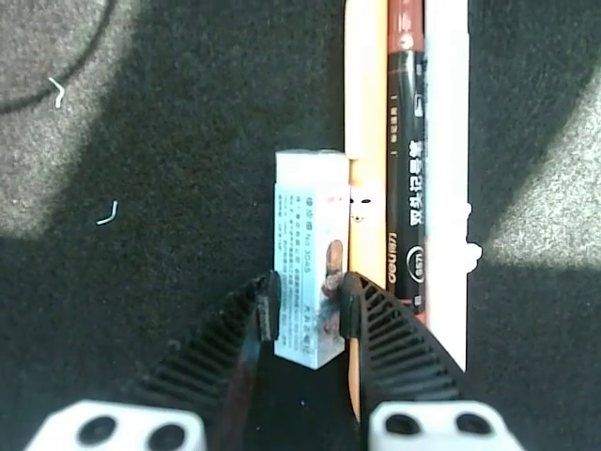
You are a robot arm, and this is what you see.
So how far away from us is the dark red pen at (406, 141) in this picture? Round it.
14 cm.
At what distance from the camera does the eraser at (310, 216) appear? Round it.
13 cm.
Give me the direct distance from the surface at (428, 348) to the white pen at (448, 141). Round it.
7 cm.
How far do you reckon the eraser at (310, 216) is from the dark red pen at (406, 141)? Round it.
4 cm.
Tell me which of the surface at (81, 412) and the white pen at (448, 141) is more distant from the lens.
The white pen at (448, 141).
